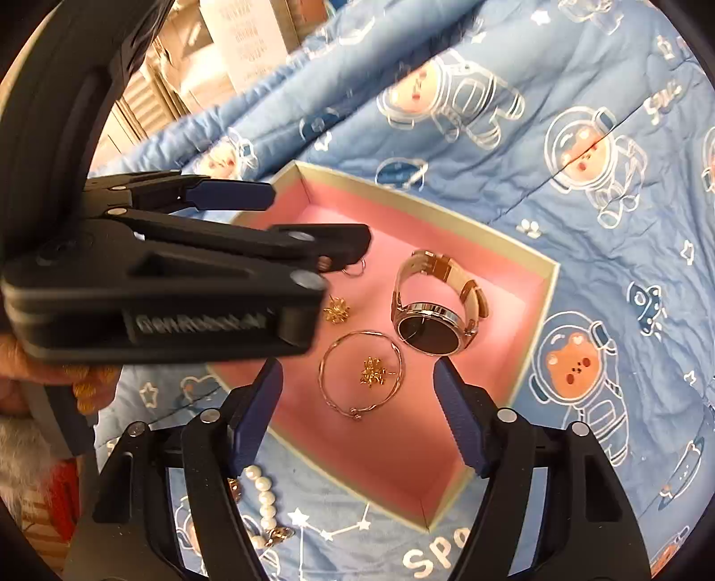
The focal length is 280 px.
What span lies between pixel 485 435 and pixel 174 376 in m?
0.207

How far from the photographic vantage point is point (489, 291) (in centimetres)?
16.9

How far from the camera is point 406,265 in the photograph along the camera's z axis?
16.8cm

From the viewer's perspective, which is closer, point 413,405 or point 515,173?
point 413,405

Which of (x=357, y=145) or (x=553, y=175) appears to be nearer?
(x=553, y=175)

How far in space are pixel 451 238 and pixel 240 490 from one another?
0.211m

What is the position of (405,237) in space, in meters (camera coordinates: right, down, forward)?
(0.035, -0.036, 0.192)

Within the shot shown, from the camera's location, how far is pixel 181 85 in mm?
681

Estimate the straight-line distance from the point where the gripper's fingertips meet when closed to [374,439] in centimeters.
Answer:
5.0

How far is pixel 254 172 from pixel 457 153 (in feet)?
0.613

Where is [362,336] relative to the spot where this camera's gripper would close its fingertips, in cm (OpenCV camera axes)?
(0.3, -0.7, 4.1)

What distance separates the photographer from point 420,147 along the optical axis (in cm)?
20.1

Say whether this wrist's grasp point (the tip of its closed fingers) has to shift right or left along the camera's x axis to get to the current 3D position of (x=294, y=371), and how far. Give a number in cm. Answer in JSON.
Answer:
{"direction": "left", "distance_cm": 4.1}

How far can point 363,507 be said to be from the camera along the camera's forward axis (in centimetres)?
11.8

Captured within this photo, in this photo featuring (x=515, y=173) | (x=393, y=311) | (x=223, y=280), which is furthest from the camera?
(x=515, y=173)

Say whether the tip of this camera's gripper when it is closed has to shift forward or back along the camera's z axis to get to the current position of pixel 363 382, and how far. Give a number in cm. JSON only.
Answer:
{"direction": "forward", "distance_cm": 2.6}

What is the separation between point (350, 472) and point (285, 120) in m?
0.265

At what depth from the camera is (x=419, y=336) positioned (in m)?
0.145

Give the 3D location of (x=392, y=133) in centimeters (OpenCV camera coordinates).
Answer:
(2.9, -12.6, 19.9)

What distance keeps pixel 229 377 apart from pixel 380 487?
100mm

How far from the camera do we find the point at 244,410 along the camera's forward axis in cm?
7.4

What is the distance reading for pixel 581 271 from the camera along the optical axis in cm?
16.1

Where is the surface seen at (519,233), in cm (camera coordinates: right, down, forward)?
(12.8, -4.3, 18.6)

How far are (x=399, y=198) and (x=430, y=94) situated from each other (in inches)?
3.65

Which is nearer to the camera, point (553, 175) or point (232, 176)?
point (553, 175)

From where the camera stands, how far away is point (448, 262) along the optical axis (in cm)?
16.7

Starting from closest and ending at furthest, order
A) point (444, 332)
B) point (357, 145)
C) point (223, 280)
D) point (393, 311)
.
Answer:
point (223, 280) → point (444, 332) → point (393, 311) → point (357, 145)
